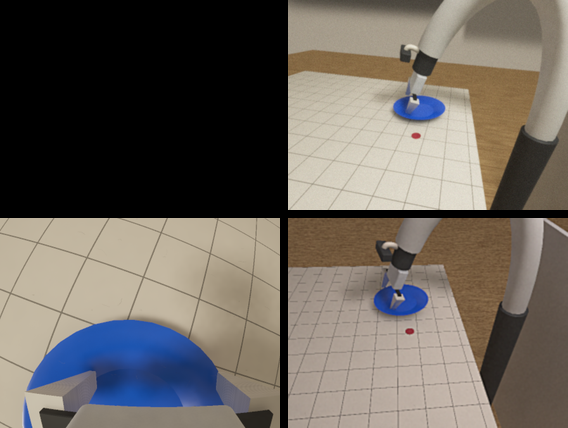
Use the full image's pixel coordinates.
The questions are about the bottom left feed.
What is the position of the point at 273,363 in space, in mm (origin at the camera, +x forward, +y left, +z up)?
(192, -144, -43)

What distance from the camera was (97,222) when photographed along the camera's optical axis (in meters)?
0.197

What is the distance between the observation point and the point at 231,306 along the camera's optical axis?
0.197m

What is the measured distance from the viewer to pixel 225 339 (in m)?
0.189

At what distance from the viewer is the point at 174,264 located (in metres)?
0.198

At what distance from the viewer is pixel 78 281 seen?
0.594 feet

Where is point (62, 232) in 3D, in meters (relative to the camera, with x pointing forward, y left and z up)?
(0.189, 0.080, 0.092)

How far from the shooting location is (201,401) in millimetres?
162

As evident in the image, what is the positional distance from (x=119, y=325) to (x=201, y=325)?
78 mm

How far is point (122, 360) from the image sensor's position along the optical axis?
165mm

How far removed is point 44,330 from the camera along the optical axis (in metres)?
0.168

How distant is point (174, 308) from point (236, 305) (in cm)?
6.9

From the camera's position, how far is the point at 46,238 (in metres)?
0.186

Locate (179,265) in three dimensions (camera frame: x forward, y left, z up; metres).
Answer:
(0.198, -0.038, 0.057)
